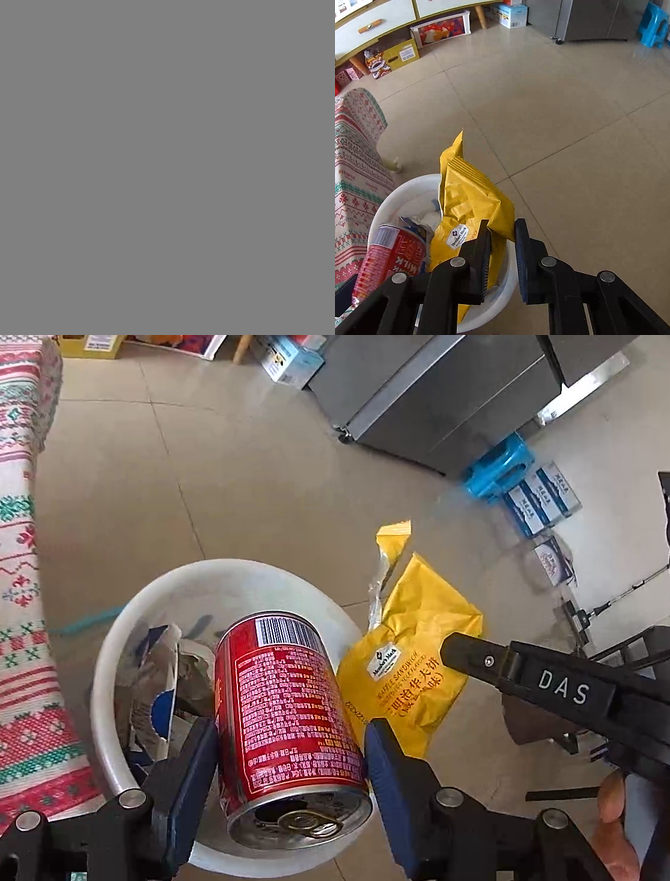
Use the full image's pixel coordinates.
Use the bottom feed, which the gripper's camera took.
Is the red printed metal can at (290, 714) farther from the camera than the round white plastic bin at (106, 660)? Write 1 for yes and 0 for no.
0
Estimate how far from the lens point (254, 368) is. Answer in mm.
1122 mm
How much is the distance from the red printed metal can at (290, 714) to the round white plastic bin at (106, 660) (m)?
0.112 m
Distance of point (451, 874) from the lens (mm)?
48 mm
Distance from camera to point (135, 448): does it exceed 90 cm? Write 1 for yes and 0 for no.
0
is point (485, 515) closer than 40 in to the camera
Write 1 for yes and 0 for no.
0
